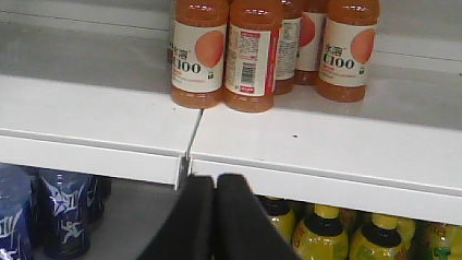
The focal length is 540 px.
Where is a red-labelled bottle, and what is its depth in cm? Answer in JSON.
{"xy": [256, 9], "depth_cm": 61.2}
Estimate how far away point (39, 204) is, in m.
0.774
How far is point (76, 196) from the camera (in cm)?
78.3
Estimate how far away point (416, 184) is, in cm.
53.6
